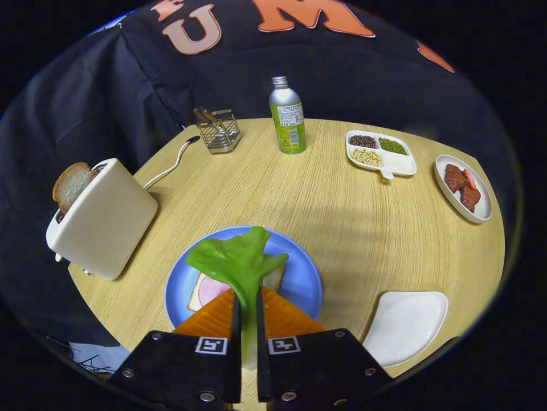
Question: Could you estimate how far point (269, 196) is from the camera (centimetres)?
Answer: roughly 33.5 centimetres

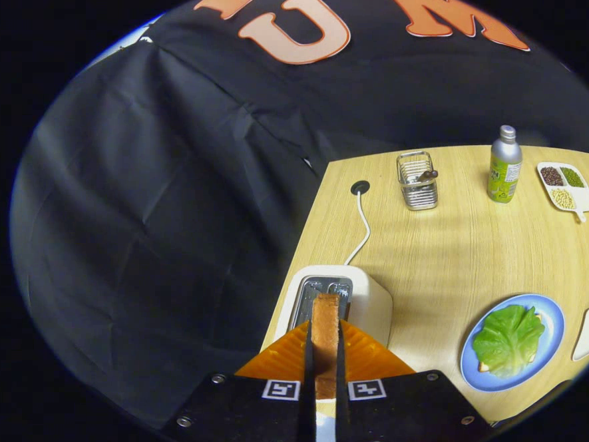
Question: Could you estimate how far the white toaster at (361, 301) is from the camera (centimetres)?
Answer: roughly 22.6 centimetres

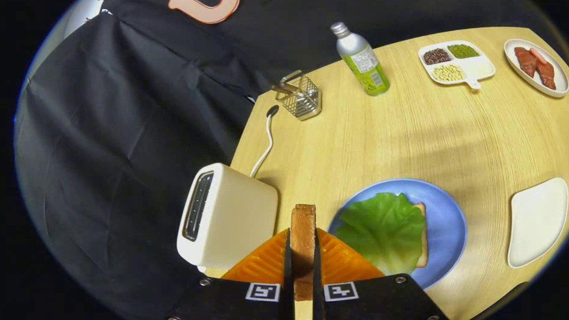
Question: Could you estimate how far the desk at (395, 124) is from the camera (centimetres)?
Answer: roughly 32.4 centimetres

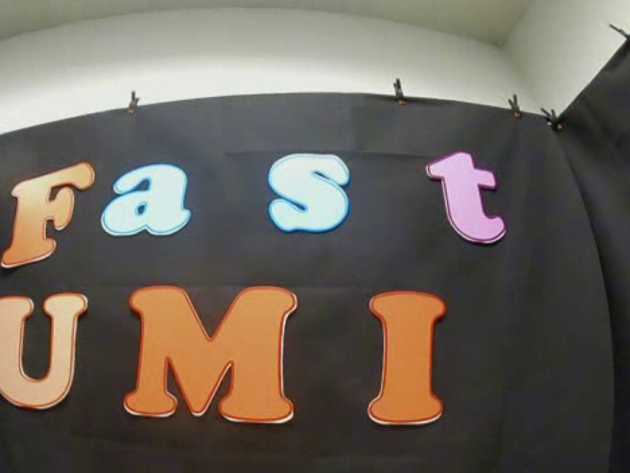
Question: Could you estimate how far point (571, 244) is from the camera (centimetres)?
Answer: roughly 102.2 centimetres

